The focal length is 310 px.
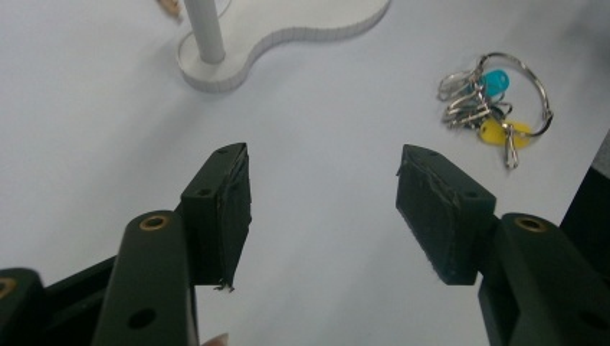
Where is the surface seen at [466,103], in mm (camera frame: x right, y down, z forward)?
(142, -60, 268)

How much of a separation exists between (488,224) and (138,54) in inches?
11.25

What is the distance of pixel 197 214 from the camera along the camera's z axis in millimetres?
77

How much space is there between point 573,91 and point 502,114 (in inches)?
3.77

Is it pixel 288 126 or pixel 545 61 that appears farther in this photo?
pixel 545 61

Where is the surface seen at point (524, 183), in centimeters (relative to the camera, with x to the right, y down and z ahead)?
(19.0, 1.0, 26.5)

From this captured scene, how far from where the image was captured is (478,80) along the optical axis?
271mm

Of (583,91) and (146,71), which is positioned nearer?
(146,71)

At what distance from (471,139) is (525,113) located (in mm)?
68

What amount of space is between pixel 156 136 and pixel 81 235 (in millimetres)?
86

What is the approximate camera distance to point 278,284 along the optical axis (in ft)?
0.711

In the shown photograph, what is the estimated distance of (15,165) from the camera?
0.223 metres

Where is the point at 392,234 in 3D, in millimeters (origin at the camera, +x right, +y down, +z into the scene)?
(68, 47, 238)

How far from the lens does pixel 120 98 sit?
248 mm

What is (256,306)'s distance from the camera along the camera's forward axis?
211 mm

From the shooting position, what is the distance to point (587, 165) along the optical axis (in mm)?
280

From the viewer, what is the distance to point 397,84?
0.925 ft

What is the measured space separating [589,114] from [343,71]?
24.3 centimetres

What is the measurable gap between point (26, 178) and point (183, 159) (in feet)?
0.356

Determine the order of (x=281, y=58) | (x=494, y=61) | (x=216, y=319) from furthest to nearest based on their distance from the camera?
(x=494, y=61), (x=281, y=58), (x=216, y=319)

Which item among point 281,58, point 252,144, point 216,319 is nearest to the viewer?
point 216,319

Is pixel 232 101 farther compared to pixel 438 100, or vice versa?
pixel 438 100

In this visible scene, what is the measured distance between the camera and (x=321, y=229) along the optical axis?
23.2 cm
